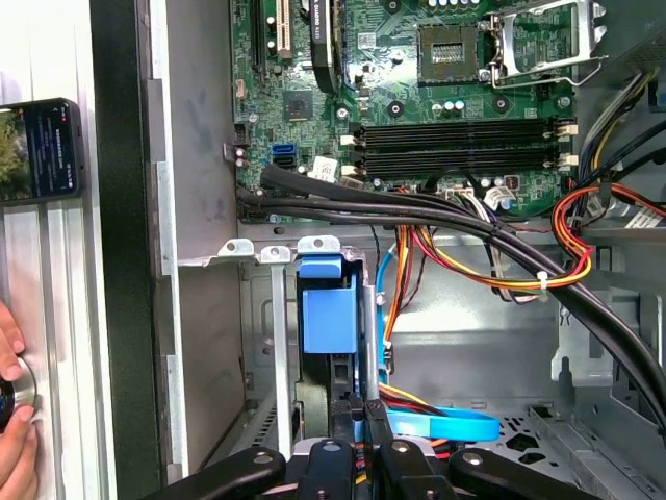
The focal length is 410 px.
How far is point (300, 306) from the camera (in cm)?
17.1
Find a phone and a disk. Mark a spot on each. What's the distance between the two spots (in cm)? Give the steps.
Phone: at (41, 149), depth ≈ 32.7 cm
Disk: at (331, 324), depth ≈ 16.7 cm
Gap across the image ≈ 25.9 cm
Depth gap = 32.7 - 16.7 = 16.0 cm
Total distance = √(gap across the image² + depth gap²) = √(25.9² + 16.0²) = 30.4 cm
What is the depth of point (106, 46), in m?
0.154
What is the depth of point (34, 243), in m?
0.345
